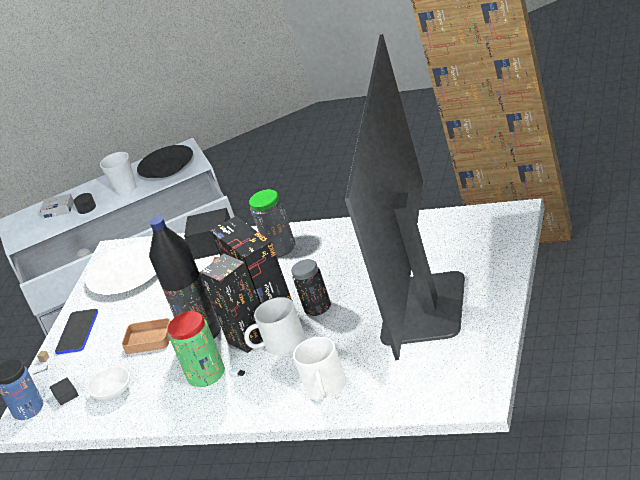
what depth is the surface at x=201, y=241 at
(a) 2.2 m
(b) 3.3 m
b
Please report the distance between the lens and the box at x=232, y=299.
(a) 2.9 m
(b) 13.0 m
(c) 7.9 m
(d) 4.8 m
a
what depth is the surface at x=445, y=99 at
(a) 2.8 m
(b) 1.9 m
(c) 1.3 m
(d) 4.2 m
d
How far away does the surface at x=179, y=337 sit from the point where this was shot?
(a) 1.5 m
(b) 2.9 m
b
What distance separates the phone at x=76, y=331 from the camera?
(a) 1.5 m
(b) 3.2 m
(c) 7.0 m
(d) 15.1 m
b
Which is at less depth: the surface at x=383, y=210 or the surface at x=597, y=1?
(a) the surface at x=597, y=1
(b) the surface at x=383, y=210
b
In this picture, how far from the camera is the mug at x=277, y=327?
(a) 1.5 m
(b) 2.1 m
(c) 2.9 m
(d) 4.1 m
c
